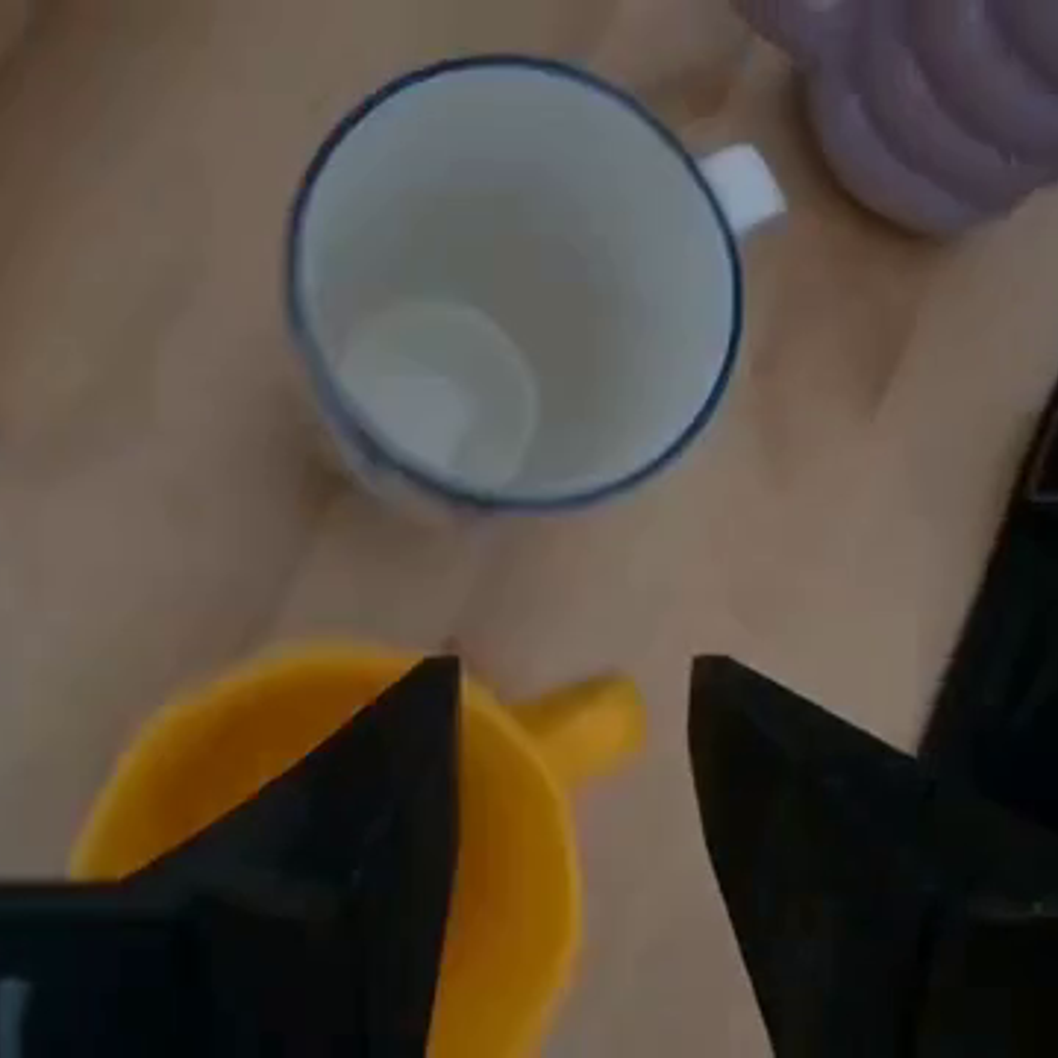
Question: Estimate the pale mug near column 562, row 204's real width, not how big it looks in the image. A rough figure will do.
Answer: 84 millimetres

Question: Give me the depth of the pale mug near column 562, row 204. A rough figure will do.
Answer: 196 millimetres

